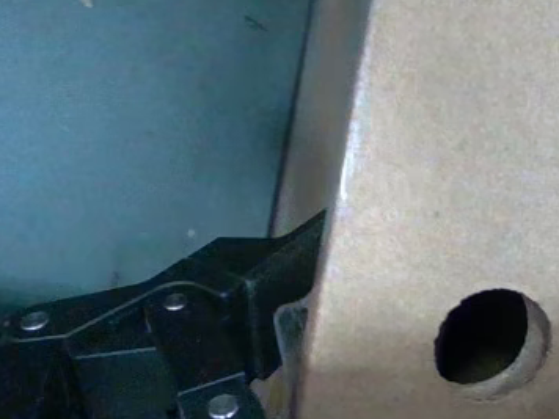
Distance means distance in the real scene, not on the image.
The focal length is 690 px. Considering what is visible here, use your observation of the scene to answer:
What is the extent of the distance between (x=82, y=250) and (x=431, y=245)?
8.15 inches

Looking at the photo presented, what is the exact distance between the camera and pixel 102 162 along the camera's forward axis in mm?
283

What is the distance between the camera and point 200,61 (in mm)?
275

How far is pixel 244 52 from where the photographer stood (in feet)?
0.904

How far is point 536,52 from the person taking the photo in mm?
105

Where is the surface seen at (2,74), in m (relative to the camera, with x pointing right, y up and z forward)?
(-0.102, 0.051, 0.272)

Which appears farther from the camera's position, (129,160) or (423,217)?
(129,160)

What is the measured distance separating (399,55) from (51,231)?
0.215 metres

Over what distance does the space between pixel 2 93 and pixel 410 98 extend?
0.689 feet

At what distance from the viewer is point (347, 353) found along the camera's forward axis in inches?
4.51

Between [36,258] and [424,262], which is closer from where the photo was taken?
[424,262]

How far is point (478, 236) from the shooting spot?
11.1 cm

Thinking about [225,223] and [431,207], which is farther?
[225,223]

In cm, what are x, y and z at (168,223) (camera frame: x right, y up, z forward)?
(-4.4, -0.6, 29.0)

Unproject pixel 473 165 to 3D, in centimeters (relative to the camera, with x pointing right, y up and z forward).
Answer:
(3.2, 0.7, 10.8)

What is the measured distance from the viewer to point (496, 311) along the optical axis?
0.122m

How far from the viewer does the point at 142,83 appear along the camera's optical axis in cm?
27.6

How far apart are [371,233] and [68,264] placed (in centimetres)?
20.7

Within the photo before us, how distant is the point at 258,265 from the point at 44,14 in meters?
0.185

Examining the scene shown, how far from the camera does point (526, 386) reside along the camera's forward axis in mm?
117

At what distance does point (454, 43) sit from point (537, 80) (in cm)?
1.5
